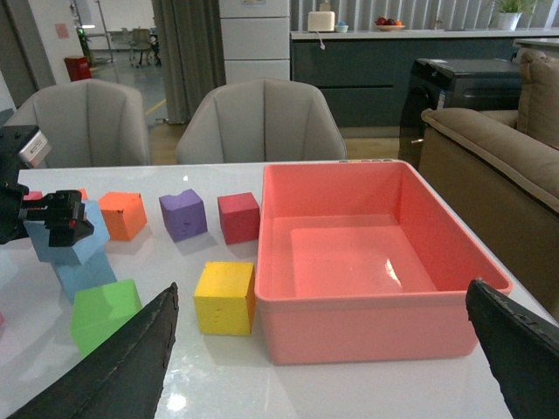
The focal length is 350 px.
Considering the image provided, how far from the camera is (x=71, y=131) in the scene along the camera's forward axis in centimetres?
109.1

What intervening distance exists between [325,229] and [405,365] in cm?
27.5

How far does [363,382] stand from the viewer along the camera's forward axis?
1.176 ft

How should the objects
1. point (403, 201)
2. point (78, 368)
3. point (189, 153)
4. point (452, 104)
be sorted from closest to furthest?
point (78, 368) → point (403, 201) → point (189, 153) → point (452, 104)

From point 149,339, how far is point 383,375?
34.6 cm

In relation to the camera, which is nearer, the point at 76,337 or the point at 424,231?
the point at 76,337

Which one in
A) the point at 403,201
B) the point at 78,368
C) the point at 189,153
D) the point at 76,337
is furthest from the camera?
the point at 189,153

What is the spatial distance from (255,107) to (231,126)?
0.307ft

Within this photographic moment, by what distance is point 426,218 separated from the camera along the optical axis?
509mm

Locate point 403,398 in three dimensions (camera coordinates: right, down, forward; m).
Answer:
(0.123, 0.184, 0.343)

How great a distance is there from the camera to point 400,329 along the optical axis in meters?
0.34

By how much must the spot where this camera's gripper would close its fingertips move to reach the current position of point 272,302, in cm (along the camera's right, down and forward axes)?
(-1.5, 5.8, 21.5)

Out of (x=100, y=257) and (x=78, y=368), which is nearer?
(x=78, y=368)

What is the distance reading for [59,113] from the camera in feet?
3.53

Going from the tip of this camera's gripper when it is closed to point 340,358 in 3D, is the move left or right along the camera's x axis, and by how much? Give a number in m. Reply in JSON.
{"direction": "right", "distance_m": 0.056}

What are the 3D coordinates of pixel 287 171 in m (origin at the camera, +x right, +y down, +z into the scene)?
(0.013, -0.073, 0.600)

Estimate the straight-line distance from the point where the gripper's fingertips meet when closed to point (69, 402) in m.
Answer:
0.06

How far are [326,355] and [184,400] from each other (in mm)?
151

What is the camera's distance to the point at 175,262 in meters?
0.54

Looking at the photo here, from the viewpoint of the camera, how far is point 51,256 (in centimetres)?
41.4

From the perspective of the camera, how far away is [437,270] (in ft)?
1.54

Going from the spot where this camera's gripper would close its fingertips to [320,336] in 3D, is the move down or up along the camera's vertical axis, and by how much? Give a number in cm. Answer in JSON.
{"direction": "down", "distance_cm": 10.0}

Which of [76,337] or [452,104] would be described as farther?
[452,104]

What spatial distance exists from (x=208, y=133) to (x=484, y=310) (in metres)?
1.02

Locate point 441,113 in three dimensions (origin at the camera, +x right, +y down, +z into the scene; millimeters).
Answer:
(753, -467, 1615)

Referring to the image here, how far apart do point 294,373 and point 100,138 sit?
1.01 meters

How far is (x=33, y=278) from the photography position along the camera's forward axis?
512 mm
